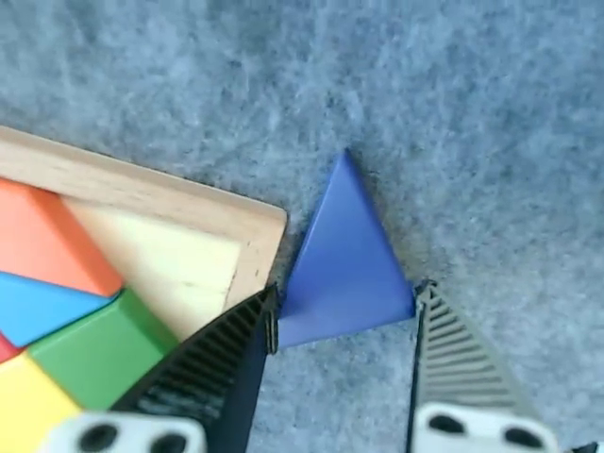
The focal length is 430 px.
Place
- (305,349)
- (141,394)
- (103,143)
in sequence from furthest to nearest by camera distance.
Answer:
(305,349), (103,143), (141,394)

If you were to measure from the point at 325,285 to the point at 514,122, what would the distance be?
6.2 cm

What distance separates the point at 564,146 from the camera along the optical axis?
0.105m

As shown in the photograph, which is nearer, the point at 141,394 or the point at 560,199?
the point at 141,394

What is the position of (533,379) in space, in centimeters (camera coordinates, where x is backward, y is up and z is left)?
(-13.8, -4.9, -7.4)

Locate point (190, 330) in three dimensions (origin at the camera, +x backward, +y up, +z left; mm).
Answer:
(-128, -31, 34)

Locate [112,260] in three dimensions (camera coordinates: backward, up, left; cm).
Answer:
(-11.7, -0.9, 5.2)

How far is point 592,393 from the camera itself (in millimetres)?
140

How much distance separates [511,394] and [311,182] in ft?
0.208

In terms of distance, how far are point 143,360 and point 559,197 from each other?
121mm

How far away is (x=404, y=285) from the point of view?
11.4 centimetres

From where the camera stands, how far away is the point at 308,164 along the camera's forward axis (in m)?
0.107

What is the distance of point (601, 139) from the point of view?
104 millimetres

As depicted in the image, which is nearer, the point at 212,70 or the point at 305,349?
the point at 212,70

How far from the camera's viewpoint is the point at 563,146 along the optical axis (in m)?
0.105

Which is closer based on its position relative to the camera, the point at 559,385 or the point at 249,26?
the point at 249,26

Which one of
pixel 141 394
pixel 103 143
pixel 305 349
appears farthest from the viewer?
pixel 305 349

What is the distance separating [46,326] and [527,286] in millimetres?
134

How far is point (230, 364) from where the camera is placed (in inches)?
3.68

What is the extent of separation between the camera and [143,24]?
93mm

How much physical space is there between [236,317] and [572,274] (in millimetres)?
94

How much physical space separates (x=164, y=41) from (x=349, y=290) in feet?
0.246

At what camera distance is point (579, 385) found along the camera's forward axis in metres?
0.139
